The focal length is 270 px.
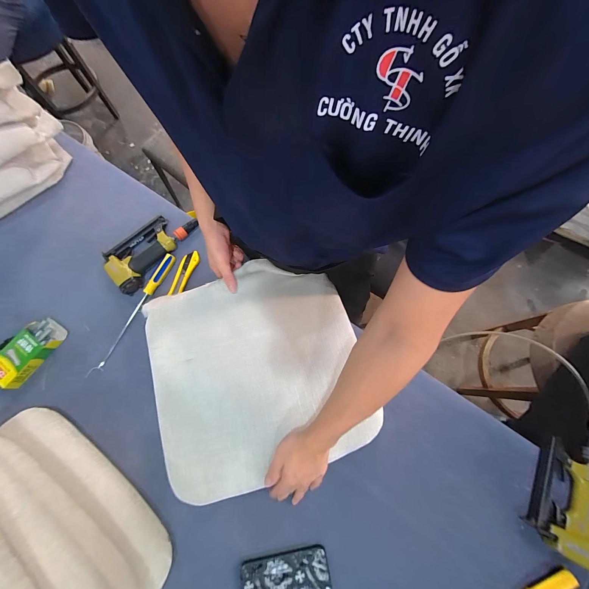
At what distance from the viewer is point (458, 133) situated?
162 mm

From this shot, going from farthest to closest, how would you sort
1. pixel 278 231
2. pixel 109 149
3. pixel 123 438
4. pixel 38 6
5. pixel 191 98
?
pixel 109 149, pixel 38 6, pixel 123 438, pixel 278 231, pixel 191 98

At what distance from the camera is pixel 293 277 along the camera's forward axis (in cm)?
61.2

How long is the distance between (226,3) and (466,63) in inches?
5.33

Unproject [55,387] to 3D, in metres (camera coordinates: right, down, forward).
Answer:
(-0.539, 0.208, 0.602)

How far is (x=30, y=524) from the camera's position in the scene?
1.248ft

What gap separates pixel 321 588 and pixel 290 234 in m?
0.630

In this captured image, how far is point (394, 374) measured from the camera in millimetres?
312

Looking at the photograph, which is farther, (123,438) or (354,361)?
(123,438)

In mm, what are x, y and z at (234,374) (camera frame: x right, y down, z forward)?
(-123, 166, 553)

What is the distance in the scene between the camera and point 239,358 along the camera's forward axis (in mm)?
564

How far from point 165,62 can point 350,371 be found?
0.369m

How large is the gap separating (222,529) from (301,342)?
0.392 metres

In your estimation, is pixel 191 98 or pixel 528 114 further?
pixel 191 98

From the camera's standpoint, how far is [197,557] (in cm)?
50.2

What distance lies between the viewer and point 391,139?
0.191 meters

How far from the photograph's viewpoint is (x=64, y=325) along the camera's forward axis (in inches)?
26.14

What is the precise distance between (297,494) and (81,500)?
0.388m

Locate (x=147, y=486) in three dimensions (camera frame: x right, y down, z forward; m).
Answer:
(-0.293, 0.383, 0.533)

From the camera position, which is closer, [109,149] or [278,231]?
[278,231]

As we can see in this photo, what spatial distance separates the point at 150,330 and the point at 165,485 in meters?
0.317

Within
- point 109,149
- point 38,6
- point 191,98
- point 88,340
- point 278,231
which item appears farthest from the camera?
point 109,149

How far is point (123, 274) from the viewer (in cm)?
66.3
